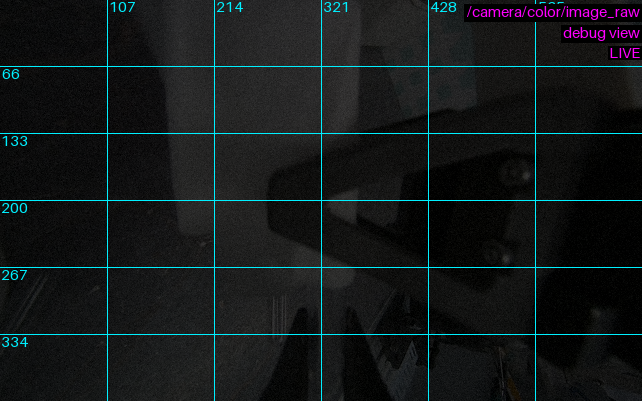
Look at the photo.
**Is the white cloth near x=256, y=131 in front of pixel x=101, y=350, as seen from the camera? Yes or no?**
yes

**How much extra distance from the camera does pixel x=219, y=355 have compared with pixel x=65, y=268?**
~4.9 cm

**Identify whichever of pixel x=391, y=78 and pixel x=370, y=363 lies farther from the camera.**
pixel x=391, y=78

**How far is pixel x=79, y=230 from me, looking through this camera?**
~15.5 cm

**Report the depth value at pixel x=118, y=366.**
~15.5 cm

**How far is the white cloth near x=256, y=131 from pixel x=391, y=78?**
~62.6 cm

